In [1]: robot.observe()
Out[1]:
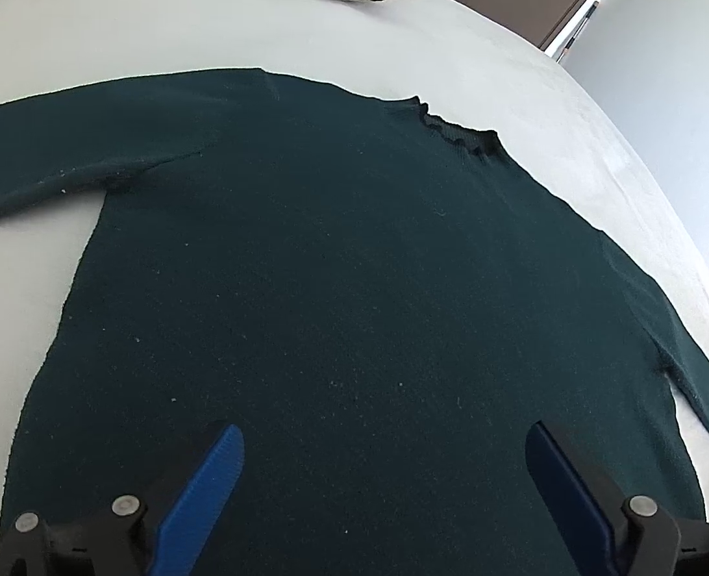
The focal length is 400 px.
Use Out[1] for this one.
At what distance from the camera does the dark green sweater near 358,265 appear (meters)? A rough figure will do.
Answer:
approximately 0.22 m
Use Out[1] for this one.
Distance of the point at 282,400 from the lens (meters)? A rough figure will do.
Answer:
approximately 0.16 m
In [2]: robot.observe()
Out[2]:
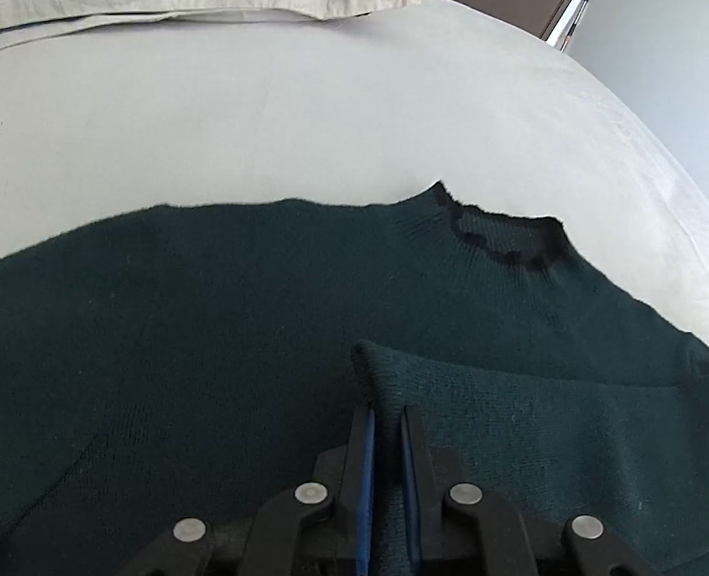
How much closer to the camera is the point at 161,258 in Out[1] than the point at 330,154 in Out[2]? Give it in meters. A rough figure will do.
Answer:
0.09 m
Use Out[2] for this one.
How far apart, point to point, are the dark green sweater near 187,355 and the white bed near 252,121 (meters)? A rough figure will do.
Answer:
approximately 0.19 m
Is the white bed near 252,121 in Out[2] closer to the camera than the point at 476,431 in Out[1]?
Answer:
no
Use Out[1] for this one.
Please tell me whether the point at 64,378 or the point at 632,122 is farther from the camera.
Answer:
the point at 632,122
